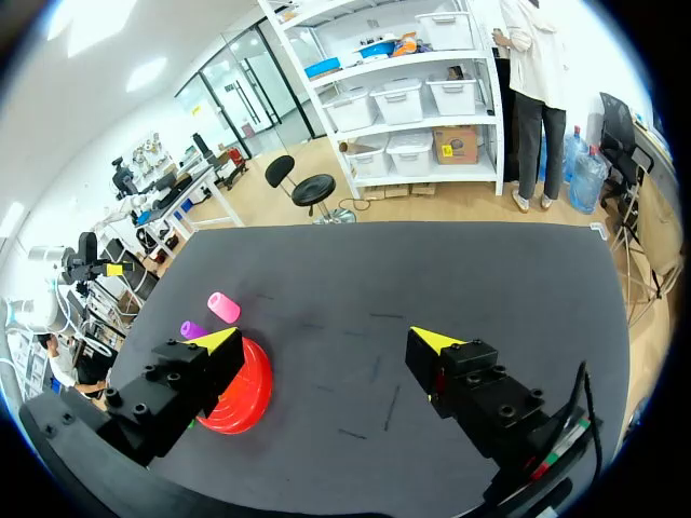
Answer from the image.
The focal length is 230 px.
How far is the point at <202, 95> from me, looking through this camera?

It's roughly 294.9cm from the lens.

Farther one, the point at <274, 393> or the point at <338, 303>?

My answer is the point at <338, 303>.

How far away does the point at <410, 290> sit from the point where this was shot?

Its depth is about 29.7cm.

The point at <286, 375> — depth?

About 27.9cm from the camera.

